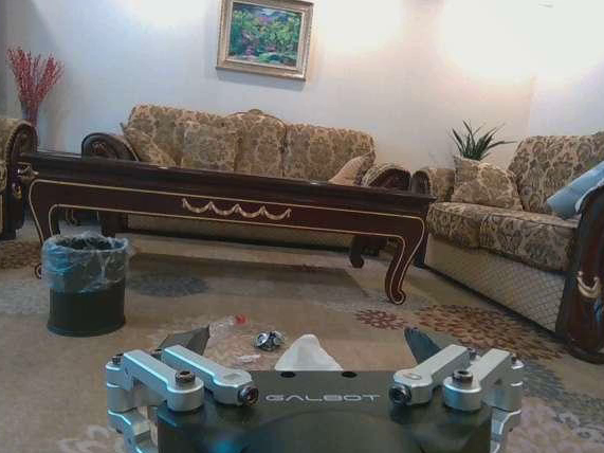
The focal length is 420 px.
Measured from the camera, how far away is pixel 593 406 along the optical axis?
3.740 ft

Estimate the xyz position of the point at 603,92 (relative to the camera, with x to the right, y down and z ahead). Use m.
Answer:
(2.328, -1.034, 3.295)

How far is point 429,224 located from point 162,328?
1.728 metres

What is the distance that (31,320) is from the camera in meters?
1.258

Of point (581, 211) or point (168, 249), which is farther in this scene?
point (168, 249)

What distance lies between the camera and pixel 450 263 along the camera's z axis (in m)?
2.411

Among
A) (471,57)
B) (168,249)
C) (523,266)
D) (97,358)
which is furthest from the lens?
(471,57)

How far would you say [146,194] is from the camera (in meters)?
1.680

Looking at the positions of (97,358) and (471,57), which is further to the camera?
(471,57)

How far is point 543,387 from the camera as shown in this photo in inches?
48.12

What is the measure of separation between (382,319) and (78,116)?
10.441 feet

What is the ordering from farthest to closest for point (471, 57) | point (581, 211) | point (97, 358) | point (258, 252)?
point (471, 57) → point (258, 252) → point (581, 211) → point (97, 358)

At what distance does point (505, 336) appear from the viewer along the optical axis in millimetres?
1626

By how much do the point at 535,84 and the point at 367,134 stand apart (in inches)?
70.64

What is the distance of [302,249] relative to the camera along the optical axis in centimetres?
299.8

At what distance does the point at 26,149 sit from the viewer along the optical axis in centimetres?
227.8

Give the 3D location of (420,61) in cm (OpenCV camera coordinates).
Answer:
(107.6, -150.0, 384.9)

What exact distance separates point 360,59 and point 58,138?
8.952 feet

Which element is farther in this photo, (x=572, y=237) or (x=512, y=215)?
(x=512, y=215)

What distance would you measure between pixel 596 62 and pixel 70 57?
4284 millimetres

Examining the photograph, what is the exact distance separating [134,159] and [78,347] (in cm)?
186.5

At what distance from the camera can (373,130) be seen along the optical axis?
3881mm

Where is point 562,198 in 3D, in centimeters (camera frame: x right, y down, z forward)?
(113.6, -12.2, 184.2)
